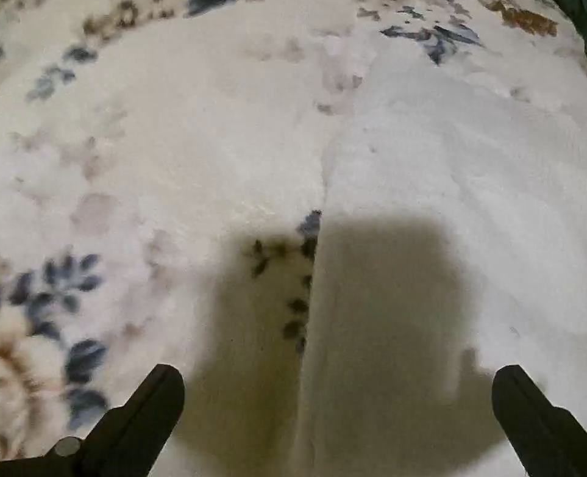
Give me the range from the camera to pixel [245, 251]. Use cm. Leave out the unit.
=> 20.9
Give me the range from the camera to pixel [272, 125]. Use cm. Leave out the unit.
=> 24.6
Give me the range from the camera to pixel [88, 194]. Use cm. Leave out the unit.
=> 20.3
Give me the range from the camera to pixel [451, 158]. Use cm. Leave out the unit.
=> 25.1
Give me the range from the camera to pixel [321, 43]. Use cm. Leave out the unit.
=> 28.3
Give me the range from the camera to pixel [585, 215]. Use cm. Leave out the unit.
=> 25.0
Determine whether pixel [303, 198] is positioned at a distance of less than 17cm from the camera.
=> no
